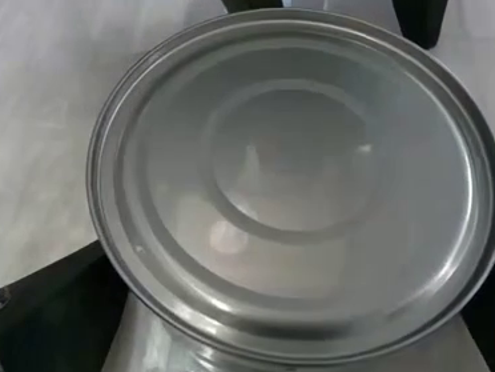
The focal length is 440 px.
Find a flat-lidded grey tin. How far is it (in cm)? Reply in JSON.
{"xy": [296, 176], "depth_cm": 9.2}
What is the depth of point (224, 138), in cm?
9.5
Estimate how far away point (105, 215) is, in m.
0.085
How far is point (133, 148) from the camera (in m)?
0.092
